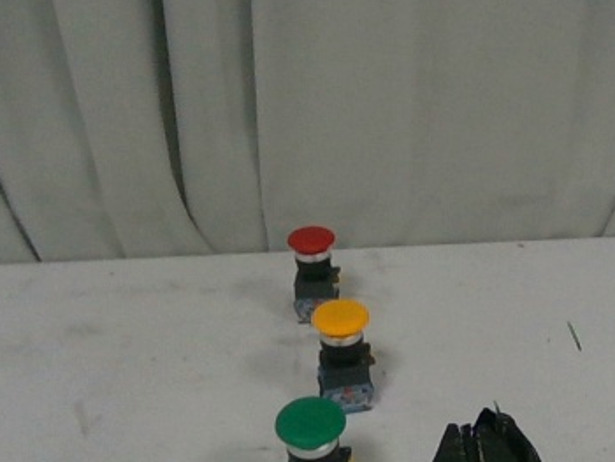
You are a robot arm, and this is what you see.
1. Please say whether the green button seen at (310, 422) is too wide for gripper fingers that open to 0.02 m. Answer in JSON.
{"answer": true}
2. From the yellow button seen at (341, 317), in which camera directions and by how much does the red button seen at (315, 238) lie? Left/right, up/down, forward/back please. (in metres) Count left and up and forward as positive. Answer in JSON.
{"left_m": 0.027, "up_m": 0.058, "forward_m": 0.096}
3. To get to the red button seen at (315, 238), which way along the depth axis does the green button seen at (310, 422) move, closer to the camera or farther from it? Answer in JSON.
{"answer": "farther"}
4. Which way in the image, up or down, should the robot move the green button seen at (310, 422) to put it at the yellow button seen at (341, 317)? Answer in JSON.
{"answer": "up"}
